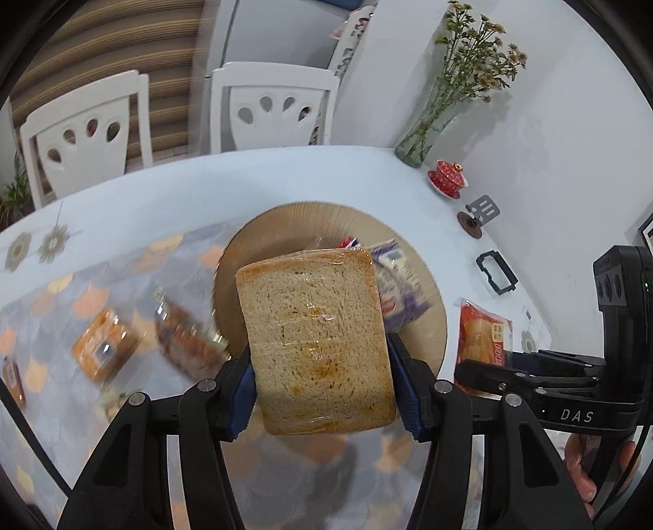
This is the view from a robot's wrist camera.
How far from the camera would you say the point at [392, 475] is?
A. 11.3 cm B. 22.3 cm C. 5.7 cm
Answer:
B
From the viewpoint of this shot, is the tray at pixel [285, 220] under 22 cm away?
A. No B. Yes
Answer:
A
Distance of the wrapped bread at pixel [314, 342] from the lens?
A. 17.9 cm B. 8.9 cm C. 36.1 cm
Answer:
B
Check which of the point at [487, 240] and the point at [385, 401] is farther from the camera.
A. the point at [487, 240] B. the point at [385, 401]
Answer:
A
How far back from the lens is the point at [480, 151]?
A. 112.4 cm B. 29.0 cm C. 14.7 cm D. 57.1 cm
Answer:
D
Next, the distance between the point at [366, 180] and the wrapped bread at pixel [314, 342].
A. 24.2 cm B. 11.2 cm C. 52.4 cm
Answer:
C
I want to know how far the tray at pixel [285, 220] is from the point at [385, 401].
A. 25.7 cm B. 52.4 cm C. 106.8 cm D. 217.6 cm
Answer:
A
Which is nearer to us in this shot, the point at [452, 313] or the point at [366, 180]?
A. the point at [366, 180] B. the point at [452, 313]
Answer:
B
